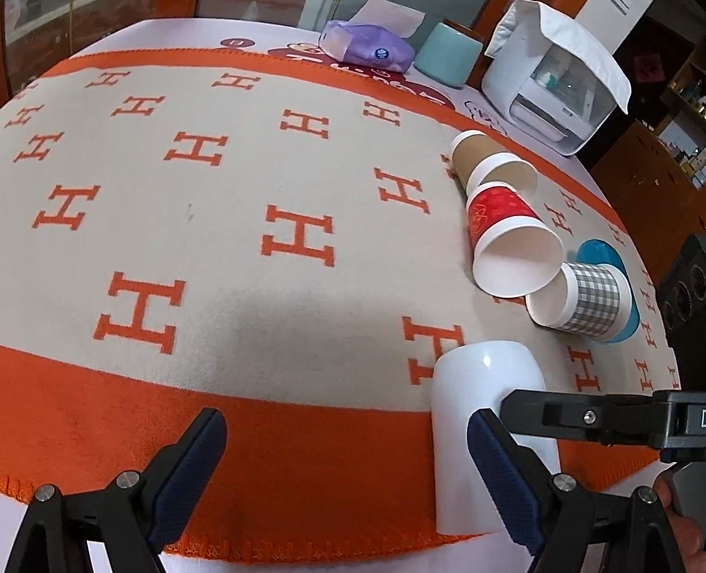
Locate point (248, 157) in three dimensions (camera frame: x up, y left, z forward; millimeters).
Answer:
(102, 80, 235)

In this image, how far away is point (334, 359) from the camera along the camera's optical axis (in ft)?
0.556

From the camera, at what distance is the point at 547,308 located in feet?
0.750

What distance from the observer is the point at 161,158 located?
20.7 cm

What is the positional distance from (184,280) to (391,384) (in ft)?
0.418

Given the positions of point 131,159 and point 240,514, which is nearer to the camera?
point 240,514

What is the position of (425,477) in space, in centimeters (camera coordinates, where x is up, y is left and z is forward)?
(-9.9, -3.9, 14.9)

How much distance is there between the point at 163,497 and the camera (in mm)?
58

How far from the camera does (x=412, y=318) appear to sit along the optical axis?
7.96 inches

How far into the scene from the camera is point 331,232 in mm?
217

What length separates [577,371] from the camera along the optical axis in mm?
237

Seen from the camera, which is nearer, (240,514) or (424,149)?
(240,514)

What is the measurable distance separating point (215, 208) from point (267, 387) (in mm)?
121

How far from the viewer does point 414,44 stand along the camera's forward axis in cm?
59.1

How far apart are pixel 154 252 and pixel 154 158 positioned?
0.311 ft

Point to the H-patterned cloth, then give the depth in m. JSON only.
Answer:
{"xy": [215, 261], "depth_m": 0.177}

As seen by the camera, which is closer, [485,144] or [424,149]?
[485,144]

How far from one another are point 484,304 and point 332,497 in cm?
17.1
